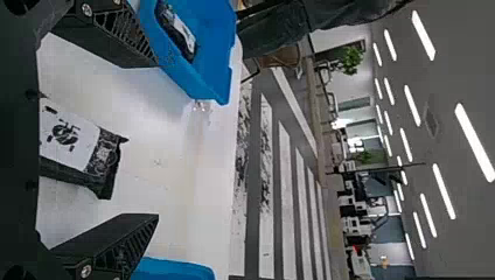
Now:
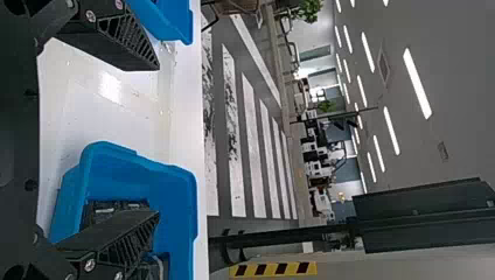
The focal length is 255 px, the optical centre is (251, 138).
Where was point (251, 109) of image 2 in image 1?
[286, 157]
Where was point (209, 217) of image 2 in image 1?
[233, 277]
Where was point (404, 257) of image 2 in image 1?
out of view
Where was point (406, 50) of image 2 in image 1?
[459, 105]
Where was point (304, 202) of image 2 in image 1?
[340, 264]
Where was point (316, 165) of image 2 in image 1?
[354, 221]
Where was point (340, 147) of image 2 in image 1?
[381, 203]
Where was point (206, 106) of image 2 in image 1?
[240, 155]
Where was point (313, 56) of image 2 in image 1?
[351, 107]
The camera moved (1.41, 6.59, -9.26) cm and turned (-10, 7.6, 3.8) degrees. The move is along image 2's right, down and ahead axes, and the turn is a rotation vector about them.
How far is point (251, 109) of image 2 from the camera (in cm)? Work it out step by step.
Match in image 1: (286, 157)
Lens distortion: small
Without the rotation = (286, 157) rotated by (10, -7.6, -3.8) degrees = (252, 111)
Parallax in y = 111 − 109 = 2 px, too small to triangulate
Estimated depth ≈ 419.7 cm
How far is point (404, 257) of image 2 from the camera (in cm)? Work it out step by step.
Match in image 1: out of view, so can't triangulate
Estimated depth ≈ 197.6 cm
